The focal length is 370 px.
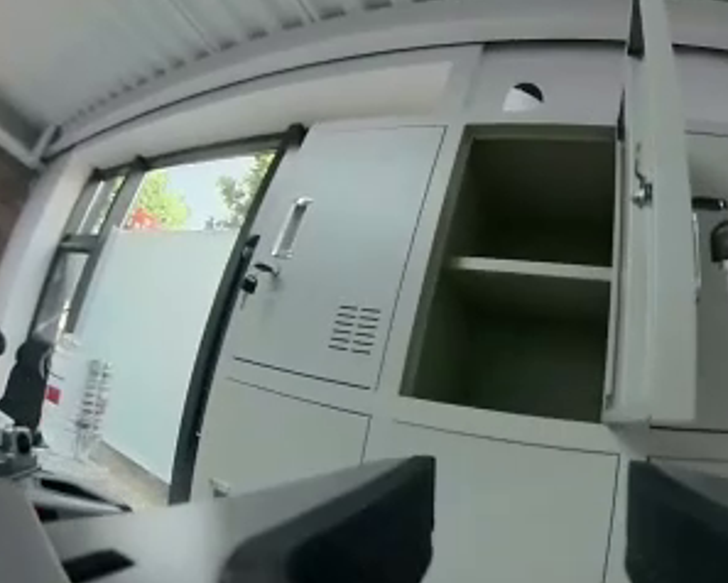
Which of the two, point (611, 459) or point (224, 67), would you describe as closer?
point (611, 459)

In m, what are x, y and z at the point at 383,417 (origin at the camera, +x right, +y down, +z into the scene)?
(0.018, 0.152, 0.451)

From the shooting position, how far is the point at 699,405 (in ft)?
0.876

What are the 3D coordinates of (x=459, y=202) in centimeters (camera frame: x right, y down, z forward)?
(14.0, -13.8, 54.8)

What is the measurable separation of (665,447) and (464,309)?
0.395m

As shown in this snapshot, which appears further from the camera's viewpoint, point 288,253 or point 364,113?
point 364,113

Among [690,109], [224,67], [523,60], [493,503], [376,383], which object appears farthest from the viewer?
[224,67]

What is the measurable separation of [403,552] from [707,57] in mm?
1647

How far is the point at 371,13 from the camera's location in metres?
1.485

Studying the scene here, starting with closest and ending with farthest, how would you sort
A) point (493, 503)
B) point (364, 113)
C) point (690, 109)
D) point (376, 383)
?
point (493, 503) < point (376, 383) < point (690, 109) < point (364, 113)

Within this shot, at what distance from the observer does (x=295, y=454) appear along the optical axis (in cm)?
49.7

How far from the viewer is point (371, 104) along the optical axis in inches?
65.52

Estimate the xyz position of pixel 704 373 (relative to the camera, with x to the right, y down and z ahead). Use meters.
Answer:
(0.348, 0.096, 0.273)

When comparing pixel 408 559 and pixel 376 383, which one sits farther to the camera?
pixel 376 383

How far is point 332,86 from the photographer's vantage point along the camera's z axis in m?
1.651

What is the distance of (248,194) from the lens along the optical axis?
208.1 centimetres

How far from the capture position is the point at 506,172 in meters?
0.612

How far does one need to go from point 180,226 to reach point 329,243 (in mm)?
2074

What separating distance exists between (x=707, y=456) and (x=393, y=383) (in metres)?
0.370

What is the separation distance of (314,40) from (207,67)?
2.686ft

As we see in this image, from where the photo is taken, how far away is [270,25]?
1777 mm

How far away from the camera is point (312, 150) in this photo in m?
0.700

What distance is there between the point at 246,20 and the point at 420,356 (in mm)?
2110
